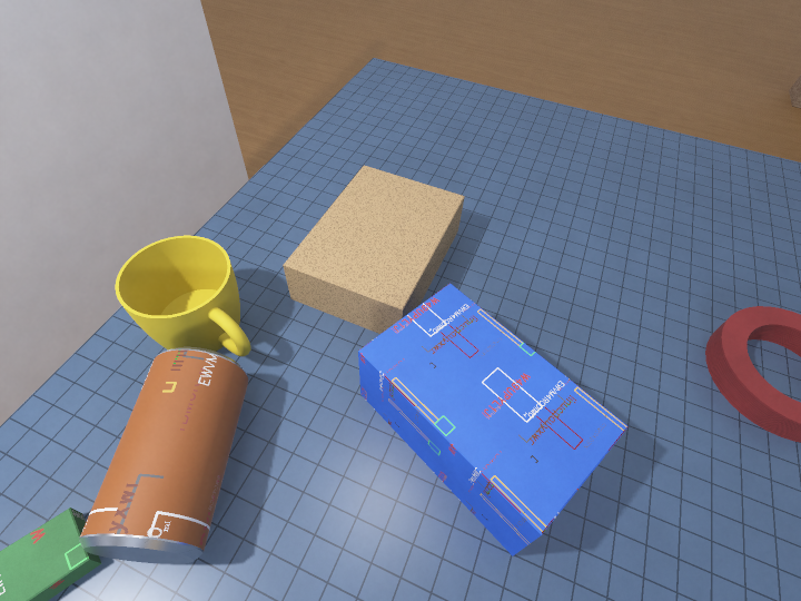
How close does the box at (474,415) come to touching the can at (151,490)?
~81 mm

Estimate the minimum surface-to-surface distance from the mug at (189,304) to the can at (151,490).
~14 mm

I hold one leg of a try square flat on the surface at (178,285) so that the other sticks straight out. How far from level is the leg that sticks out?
~10°

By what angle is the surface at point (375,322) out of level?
~90°

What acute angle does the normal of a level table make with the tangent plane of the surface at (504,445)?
~90°

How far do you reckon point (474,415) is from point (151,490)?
~189 mm

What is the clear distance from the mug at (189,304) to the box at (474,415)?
~86 mm

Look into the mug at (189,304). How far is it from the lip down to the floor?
~59 mm

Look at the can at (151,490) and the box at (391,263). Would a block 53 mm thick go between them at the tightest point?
yes

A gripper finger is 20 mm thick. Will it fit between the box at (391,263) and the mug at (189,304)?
yes

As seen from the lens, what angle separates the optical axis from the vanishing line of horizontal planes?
~52°

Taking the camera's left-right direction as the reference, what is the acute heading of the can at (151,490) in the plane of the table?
~88°

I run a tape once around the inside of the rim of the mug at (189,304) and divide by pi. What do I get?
~77 mm

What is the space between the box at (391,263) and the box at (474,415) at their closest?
~15 mm

